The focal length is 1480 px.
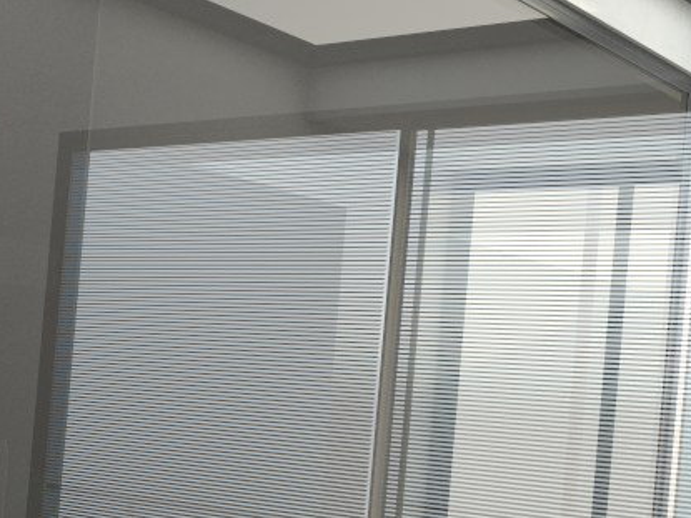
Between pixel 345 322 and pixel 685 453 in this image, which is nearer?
pixel 685 453

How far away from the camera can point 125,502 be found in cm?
221

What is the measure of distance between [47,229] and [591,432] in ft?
3.32

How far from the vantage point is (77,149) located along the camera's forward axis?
7.77ft

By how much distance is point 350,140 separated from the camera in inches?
81.0

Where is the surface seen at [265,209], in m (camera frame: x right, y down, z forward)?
(-0.12, -0.07, 2.13)

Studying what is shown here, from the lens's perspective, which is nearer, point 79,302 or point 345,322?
point 345,322

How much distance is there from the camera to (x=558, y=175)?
1868 millimetres

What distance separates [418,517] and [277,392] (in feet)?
0.95

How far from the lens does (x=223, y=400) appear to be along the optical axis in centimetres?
212

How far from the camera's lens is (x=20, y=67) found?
2474 mm

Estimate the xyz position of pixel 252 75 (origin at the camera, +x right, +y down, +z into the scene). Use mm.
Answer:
(-137, -265, 2177)

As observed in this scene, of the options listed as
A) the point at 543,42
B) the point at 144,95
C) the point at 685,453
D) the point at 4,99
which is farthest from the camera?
the point at 4,99

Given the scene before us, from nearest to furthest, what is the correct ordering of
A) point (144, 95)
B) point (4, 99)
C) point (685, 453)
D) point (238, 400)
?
point (685, 453)
point (238, 400)
point (144, 95)
point (4, 99)

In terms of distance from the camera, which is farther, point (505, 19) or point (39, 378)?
point (39, 378)

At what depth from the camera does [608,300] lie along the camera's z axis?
1.81 m

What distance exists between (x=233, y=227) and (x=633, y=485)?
2.34 ft

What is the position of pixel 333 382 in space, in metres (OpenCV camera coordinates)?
(-0.02, 0.17, 2.02)

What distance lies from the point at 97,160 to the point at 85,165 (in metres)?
0.03

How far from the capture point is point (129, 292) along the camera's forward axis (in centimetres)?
226

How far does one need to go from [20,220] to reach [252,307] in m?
0.52

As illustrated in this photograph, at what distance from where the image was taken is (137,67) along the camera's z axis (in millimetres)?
2314

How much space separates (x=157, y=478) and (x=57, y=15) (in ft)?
2.61
